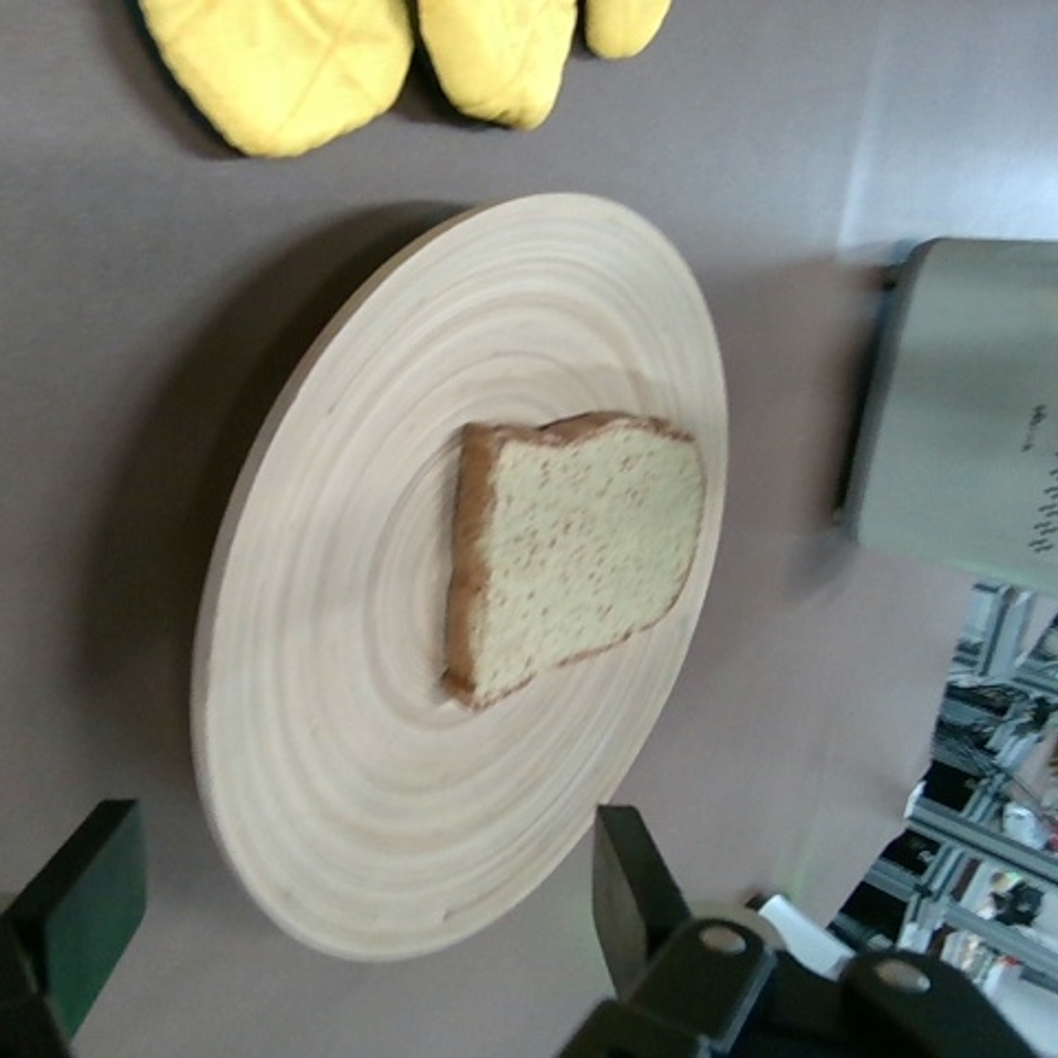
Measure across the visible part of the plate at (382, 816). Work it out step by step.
Actual size ≈ 27.8 cm
Edge pixels: (306, 941), (613, 202)
Apparent size = sqrt((613 - 306)^2 + (941 - 202)^2) = 800 px
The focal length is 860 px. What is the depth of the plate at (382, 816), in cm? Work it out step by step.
Depth = focal length * actual size / apparent size = 860 * 27.8 / 800 = 29.9 cm
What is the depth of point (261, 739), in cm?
26.5
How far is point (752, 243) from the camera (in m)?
0.48
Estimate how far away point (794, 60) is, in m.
0.46
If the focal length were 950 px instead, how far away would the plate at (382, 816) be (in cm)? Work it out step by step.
Depth = focal length * actual size / apparent size = 950 * 27.8 / 800 = 33.0 cm
